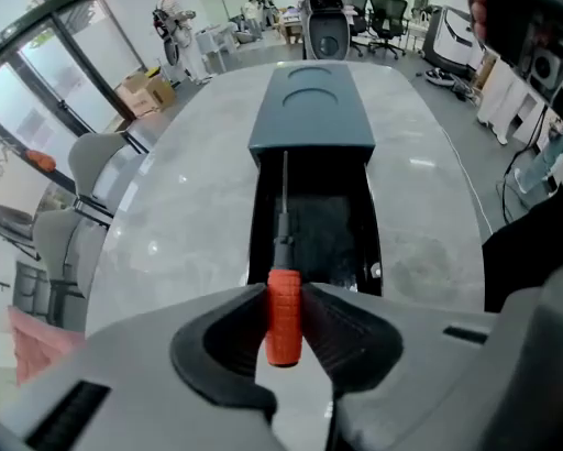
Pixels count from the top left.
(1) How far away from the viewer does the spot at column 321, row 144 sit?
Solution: 159 millimetres
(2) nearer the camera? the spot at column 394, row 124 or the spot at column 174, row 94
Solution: the spot at column 394, row 124
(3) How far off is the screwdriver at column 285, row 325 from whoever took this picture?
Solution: 99 millimetres
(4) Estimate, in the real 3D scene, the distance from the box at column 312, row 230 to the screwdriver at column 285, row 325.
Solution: 118 millimetres
